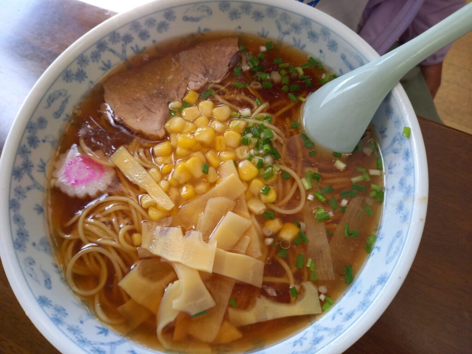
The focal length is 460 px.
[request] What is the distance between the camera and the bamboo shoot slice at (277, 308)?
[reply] 22.7 cm
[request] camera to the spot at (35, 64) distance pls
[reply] 26.1 cm
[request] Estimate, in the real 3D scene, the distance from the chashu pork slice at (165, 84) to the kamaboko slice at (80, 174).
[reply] 6.9 cm
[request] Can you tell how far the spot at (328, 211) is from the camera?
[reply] 24.4 cm
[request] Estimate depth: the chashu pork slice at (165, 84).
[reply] 26.2 cm
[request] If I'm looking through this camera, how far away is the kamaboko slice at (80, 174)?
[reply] 24.1 cm
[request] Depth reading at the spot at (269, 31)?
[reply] 25.5 cm
